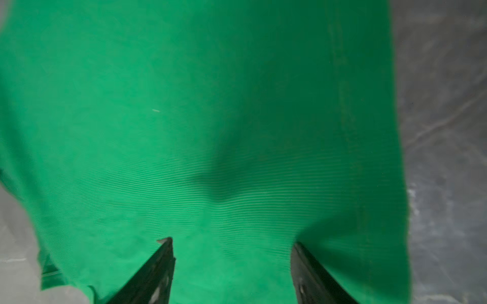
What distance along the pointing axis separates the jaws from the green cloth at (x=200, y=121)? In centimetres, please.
Roughly 3.3 cm.
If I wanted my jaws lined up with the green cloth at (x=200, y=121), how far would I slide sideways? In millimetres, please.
Roughly 18 mm to the left for the green cloth at (x=200, y=121).
